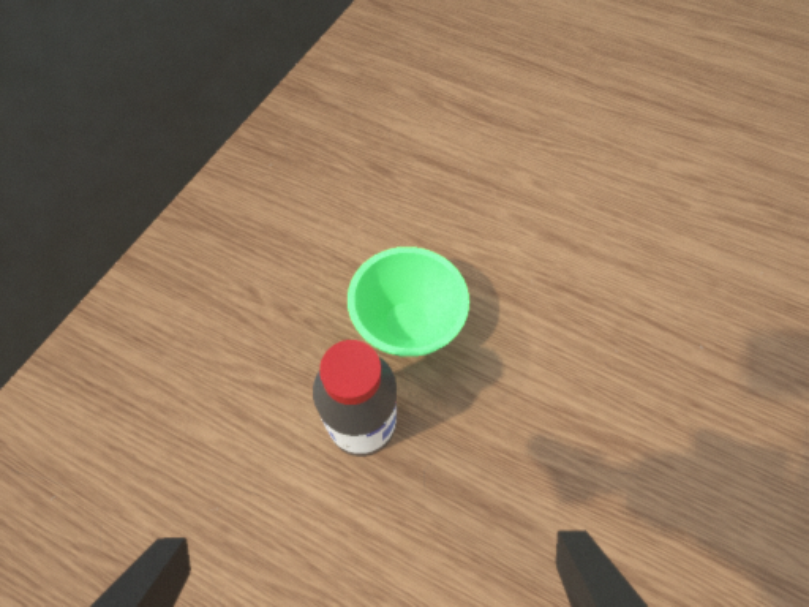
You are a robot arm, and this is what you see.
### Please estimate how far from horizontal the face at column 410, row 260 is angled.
69 degrees.

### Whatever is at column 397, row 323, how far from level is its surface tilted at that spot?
1 degree.

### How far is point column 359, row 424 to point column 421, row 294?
6 inches.

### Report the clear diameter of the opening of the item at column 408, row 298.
3 inches.

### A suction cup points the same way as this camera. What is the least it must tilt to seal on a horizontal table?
27 degrees.

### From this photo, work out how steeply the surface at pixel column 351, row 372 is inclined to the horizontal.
0 degrees.

